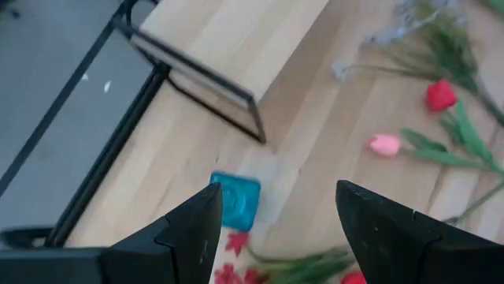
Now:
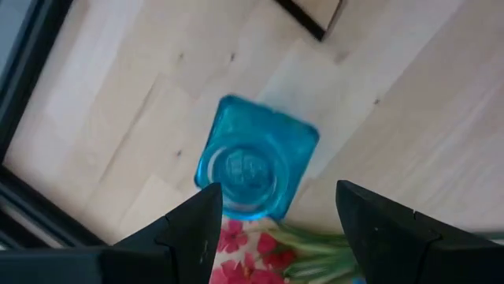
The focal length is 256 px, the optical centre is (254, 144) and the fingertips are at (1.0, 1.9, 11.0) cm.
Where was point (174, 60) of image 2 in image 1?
[183, 165]
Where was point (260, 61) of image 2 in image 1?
[232, 159]
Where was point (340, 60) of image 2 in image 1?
[275, 152]
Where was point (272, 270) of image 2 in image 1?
out of view
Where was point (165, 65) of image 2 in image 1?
[178, 168]
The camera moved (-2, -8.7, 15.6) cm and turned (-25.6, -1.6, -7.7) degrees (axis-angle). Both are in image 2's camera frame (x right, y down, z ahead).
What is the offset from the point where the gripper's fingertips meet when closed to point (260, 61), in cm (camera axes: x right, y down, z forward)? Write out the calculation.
Same point in image 1: (232, 159)
Lens distortion: small
Corrected for the turn = (232, 159) rotated by (25.6, 1.6, 7.7) degrees = (244, 37)
Shift in y = 37 − 61 = -24 px
Pixels from centre = 37 − 144 = -107 px
Depth = (focal length × move down − pixels from centre × move ahead) / shift = (256 × (-8.7) − (-107) × 15.6) / (-24) = (-2227.2 − (-1669.2)) / (-24) = -558 / (-24) = 23.2 cm
Right of the camera = (x − centre x) × depth / focal length = (260 − 254) × 23.2 / 256 = 0.5 cm
Down from the camera = (y − centre y) × depth / focal length = (61 − 144) × 23.2 / 256 = -7.5 cm
Offset = (right, down, depth) − fingertips = (0.5, -7.5, 23.2) − (1.0, 1.9, 11.0) = (-0.5, -9.4, 12.2) cm
Would the fingertips close on that exact spot? no
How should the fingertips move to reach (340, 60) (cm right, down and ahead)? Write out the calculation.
Same point in image 1: (275, 152)
Lens distortion: small
Corrected for the turn = (275, 152) rotated by (25.6, 1.6, 7.7) degrees = (291, 35)
Shift in x = 291 − 340 = -49 px
Pixels from centre = 291 − 254 = 37 px
Depth = (focal length × move right − pixels from centre × move ahead) / shift = (256 × (-2) − 37 × 15.6) / (-49) = (-512 − 577.2) / (-49) = -1089.2 / (-49) = 22.2 cm
Right of the camera = (x − centre x) × depth / focal length = (340 − 254) × 22.2 / 256 = 7.5 cm
Down from the camera = (y − centre y) × depth / focal length = (60 − 144) × 22.2 / 256 = -7.3 cm
Offset = (right, down, depth) − fingertips = (7.5, -7.3, 22.2) − (1.0, 1.9, 11.0) = (6.5, -9.2, 11.2) cm
Would the fingertips close on that exact spot? no
